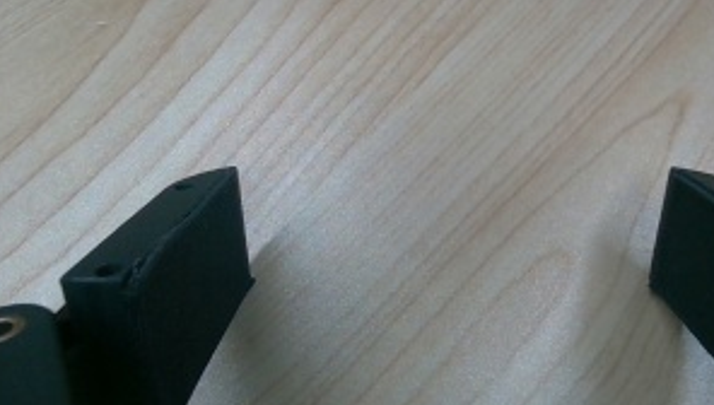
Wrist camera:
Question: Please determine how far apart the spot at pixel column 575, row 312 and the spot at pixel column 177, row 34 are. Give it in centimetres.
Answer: 11.3 centimetres

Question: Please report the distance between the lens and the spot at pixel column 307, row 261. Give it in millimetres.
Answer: 107 millimetres

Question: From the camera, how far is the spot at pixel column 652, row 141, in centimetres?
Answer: 11.1 centimetres

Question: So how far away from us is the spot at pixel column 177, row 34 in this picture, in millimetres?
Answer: 134 millimetres

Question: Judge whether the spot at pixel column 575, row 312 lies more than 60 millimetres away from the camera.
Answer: yep

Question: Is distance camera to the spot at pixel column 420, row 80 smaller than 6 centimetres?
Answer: nope

